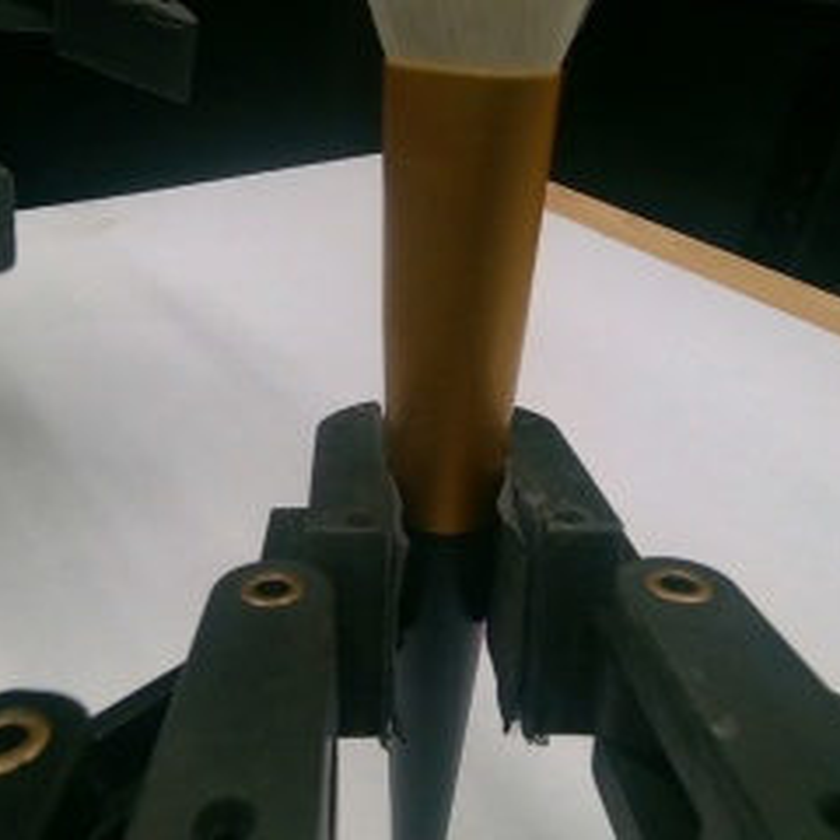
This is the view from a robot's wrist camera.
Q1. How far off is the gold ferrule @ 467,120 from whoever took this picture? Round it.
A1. 0.06 metres

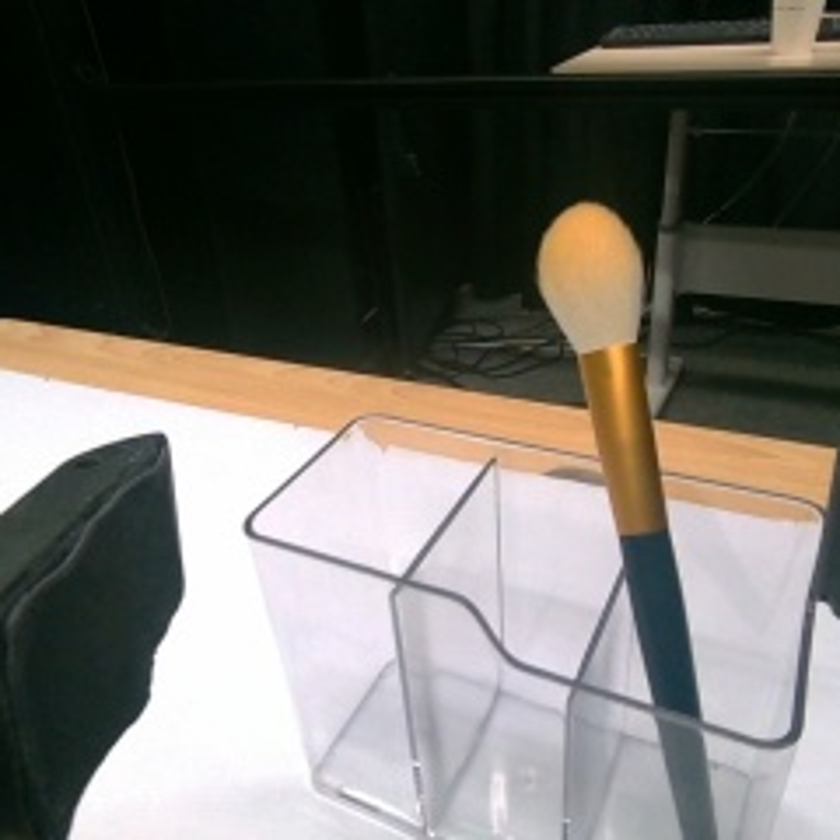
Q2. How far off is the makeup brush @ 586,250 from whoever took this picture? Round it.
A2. 0.18 metres

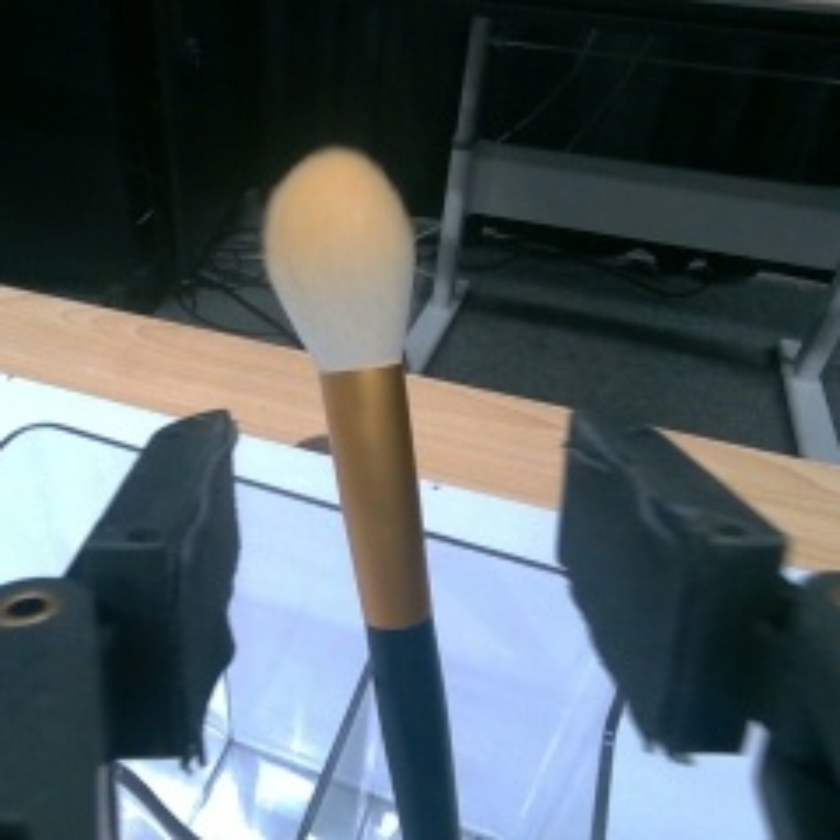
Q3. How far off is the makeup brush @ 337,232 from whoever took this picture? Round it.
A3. 0.12 metres

